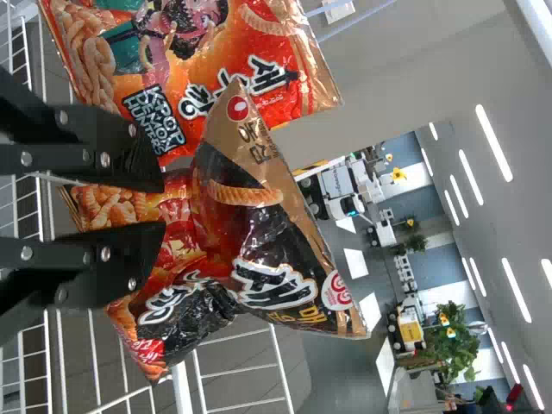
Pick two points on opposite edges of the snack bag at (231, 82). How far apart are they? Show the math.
True size ≈ 21.5 cm
Endpoints: (72, 82), (334, 82)
Size in pixels = 334 − 72 = 262 px
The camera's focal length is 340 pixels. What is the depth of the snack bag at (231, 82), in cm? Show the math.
Distance from the camera = focal length × true size / size in pixels = 340 × 21.5 / 262 = 27.9 cm
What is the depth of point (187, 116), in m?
0.275
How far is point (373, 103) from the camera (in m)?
1.518
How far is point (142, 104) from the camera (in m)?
0.264
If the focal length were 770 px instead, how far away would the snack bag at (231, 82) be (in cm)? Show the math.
Distance from the camera = focal length × true size / size in pixels = 770 × 21.5 / 262 = 63.2 cm
